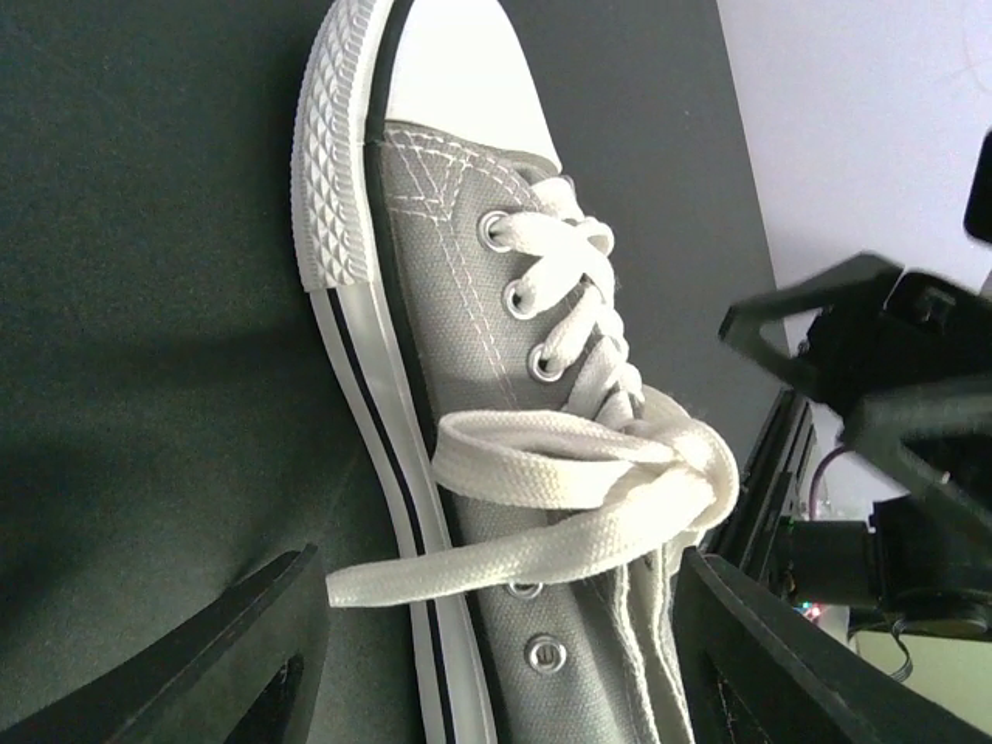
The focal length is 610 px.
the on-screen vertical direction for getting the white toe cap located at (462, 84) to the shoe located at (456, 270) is down
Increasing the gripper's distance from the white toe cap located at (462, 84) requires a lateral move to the right.
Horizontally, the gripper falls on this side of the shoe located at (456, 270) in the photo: right
